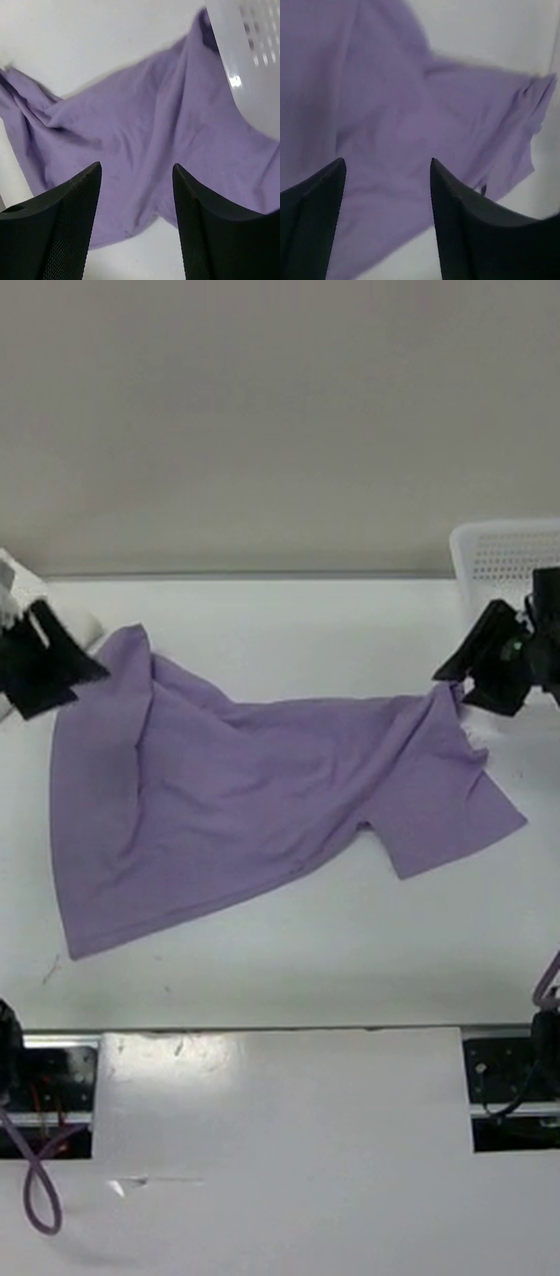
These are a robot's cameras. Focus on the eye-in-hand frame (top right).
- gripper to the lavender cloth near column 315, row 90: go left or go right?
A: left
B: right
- A
